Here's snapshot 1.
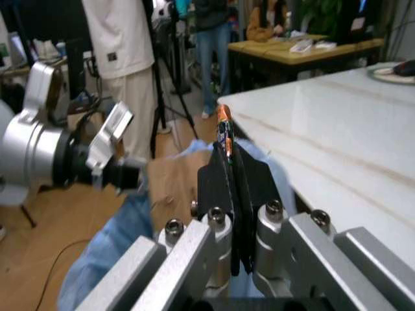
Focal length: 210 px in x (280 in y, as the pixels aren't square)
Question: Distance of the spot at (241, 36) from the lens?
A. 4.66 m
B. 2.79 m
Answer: B

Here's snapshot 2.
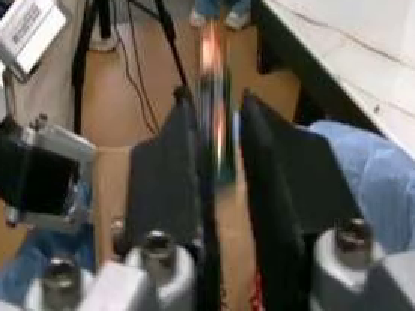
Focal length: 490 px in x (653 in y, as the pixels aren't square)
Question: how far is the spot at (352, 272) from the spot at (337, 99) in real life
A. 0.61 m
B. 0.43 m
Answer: B

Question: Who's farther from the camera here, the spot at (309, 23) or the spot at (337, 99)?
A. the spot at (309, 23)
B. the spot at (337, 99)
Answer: A

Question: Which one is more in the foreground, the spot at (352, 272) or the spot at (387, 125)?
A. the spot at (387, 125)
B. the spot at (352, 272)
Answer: B

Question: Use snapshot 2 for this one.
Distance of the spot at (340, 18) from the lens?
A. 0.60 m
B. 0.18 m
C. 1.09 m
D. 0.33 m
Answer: A

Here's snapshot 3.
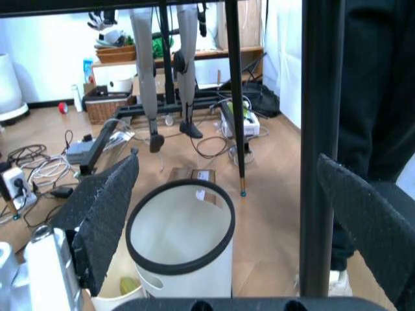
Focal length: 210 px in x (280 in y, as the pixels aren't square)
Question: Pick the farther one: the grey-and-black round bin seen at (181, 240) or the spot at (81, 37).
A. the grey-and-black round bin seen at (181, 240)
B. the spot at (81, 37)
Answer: B

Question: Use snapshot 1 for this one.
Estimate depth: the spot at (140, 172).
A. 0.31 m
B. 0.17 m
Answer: A

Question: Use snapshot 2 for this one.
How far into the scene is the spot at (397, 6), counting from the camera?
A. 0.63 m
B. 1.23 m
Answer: A

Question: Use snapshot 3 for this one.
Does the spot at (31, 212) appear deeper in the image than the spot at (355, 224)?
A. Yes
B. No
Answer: A

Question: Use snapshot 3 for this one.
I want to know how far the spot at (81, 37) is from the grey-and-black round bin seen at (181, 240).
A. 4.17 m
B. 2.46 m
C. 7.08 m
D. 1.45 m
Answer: B

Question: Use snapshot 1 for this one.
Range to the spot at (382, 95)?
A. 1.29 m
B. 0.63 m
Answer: B

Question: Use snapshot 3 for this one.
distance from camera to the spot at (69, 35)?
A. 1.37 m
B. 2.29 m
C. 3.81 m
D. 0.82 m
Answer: B

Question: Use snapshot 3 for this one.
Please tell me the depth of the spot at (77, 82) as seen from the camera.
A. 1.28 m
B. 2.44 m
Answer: B

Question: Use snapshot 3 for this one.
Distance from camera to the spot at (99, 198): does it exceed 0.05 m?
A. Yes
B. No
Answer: A

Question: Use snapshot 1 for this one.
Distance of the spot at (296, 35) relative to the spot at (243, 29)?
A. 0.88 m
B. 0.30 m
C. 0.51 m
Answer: A

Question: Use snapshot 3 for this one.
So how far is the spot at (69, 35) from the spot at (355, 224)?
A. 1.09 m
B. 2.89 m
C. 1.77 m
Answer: B

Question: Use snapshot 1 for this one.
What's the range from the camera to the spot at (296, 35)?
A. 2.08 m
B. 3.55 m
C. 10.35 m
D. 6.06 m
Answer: A

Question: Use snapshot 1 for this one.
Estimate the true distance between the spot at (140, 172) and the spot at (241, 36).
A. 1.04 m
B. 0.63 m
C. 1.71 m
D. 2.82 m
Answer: D

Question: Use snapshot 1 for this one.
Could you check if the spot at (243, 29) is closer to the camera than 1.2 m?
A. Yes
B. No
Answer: B

